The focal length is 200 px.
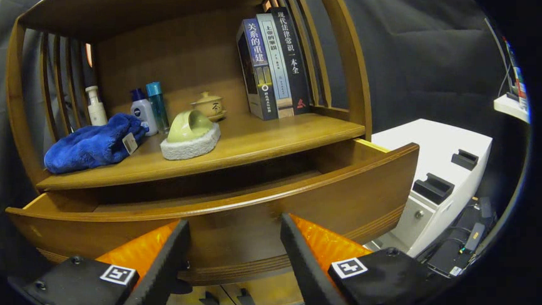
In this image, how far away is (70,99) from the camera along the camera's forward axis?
290 millimetres

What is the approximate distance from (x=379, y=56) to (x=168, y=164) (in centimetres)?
120.2

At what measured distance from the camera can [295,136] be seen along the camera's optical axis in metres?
0.285

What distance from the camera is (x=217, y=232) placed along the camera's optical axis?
0.139m

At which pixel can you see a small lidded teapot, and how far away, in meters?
(209, 104), 0.465 meters

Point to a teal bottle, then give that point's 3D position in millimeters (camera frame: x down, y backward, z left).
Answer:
(157,103), at (-139, -439, 278)

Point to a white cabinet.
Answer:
(442, 175)

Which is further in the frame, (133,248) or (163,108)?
(163,108)

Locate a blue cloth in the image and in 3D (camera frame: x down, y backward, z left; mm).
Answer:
(94,143), at (-11, -229, 267)

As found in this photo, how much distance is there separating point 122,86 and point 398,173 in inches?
26.81

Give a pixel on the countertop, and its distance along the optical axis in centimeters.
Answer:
(263, 141), 28.2 centimeters

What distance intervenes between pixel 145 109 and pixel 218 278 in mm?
470

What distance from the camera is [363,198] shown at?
16.5cm

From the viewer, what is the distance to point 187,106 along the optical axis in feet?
1.779

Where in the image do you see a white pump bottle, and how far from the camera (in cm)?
(96, 106), 37.2 cm

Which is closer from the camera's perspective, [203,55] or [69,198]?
[69,198]

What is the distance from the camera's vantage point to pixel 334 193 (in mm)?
155

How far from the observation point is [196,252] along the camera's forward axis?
0.139 meters

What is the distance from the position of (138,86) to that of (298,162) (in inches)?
20.13

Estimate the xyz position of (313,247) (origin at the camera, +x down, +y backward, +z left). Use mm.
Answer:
(62, -103, -27)

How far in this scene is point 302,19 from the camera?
12.70 inches

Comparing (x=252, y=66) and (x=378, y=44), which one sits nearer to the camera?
(x=252, y=66)

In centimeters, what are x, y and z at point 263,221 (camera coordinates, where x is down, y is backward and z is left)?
(5.9, -14.6, 0.4)
